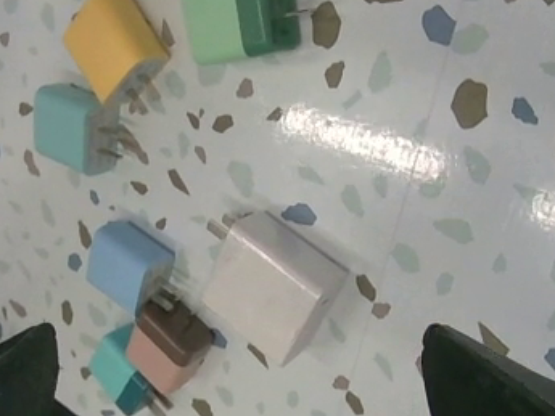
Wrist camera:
In the image, to move the green block located at x=237, y=2 to the white plug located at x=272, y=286, is the direction down or up? Answer in JSON.
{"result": "down"}
In this photo, is the white plug on the left or the right side of the gripper? Answer in JSON.
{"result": "right"}
